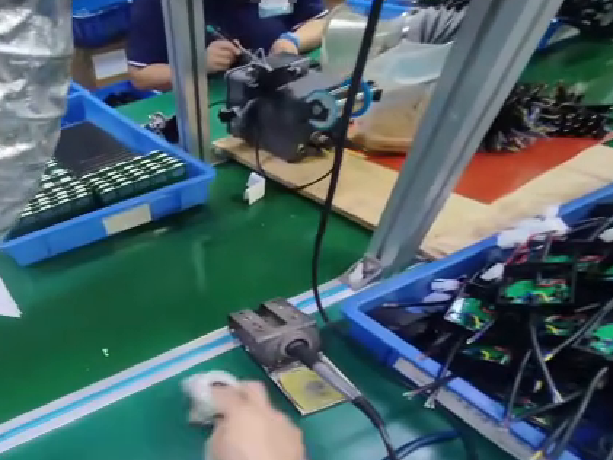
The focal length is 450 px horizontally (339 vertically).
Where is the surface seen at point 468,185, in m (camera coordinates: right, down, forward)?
(0.234, -0.076, 0.887)

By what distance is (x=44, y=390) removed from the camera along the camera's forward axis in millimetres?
601

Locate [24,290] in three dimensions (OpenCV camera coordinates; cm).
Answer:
(-42.3, 10.8, 60.9)

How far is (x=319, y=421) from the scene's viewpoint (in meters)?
0.46

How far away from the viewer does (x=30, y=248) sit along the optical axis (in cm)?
59.0

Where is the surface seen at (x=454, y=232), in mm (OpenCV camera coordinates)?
(189, 16, 744)

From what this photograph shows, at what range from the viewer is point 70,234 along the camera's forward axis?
62.7cm

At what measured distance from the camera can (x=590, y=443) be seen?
0.45 meters

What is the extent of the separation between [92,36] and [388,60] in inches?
88.98

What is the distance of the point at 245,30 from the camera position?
1.30 meters

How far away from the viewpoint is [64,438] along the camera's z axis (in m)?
0.40

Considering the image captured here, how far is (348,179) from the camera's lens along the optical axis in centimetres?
85.1

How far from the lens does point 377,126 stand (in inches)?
36.00

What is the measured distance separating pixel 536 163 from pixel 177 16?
0.61 meters
